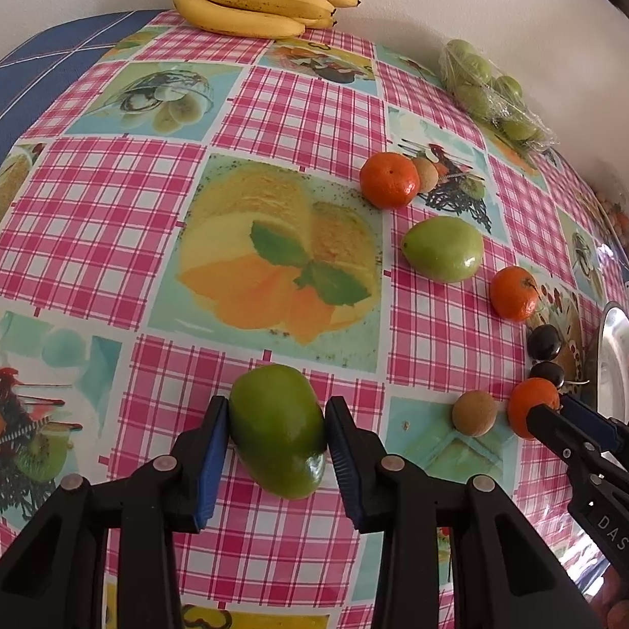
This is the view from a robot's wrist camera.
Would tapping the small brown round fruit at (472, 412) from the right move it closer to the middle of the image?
yes
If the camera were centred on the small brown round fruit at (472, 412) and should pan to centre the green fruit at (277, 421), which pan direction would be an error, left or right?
right
